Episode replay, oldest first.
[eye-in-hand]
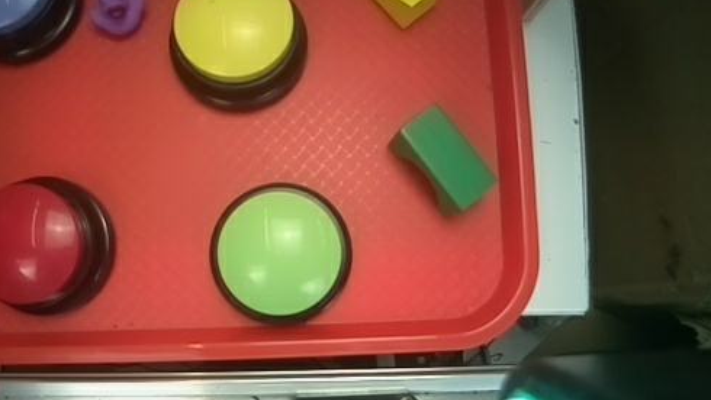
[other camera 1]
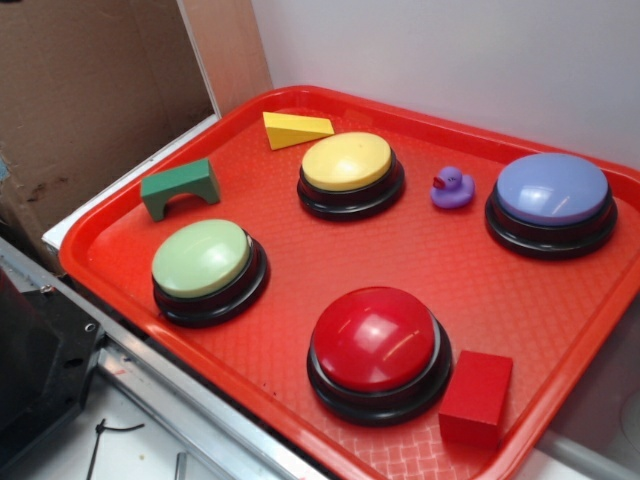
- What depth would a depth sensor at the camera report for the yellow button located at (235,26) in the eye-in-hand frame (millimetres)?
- It's 287 millimetres away.
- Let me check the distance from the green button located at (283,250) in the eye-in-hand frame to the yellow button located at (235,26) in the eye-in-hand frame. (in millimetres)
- 140 millimetres
